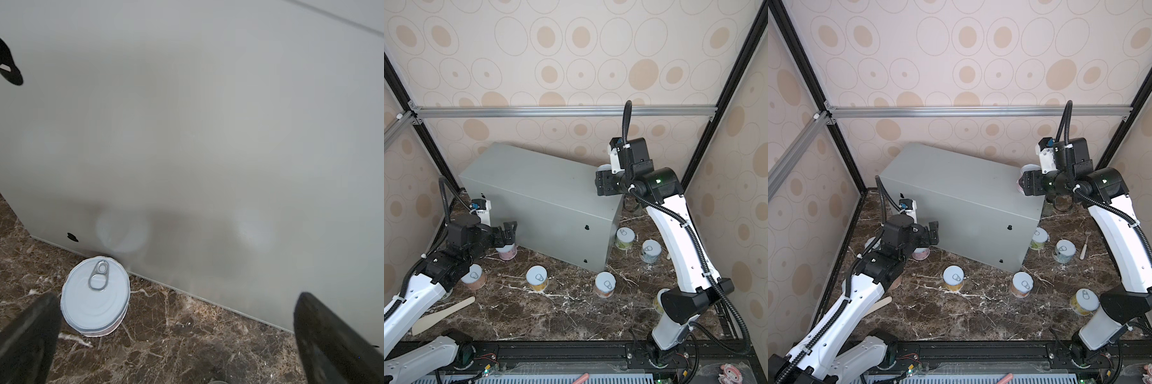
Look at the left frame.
Ignore everything else; how wide is the pink-labelled can at x=96, y=298? Around 7.5 cm.
